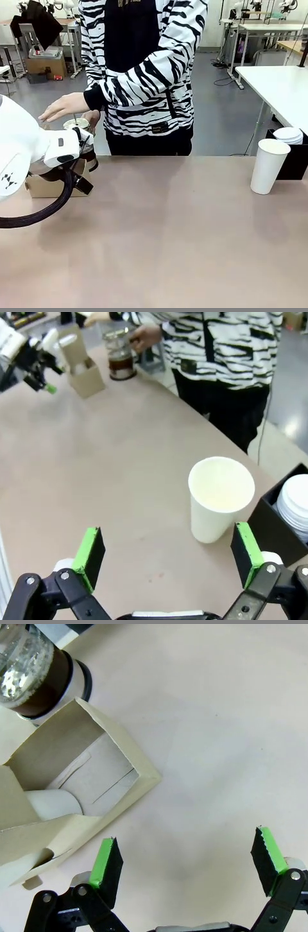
Taking 40 centimeters as the threshold, is the carrier located at (38,743) beyond it from the camera? True or false? False
What depth would a depth sensor at the camera report for the spot at pixel (291,634)? Around 21.9 centimeters
how far away is the drink located at (50,691) from the camera in this shot Around 21.6 centimeters
From this vantage point, how far off is the spot at pixel (140,816)? Around 24.6 centimeters
How far is the carrier located at (38,743) from the spot at pixel (255,645)? Around 26.0 centimeters
What's the z-distance of the spot at pixel (244,732) from the camera? Around 22.7 centimeters
Now find how far the spot at pixel (179,809) is from the drink located at (50,691). Around 18.4 centimeters
Estimate the camera's range to the spot at pixel (273,642). Around 22.4 centimeters
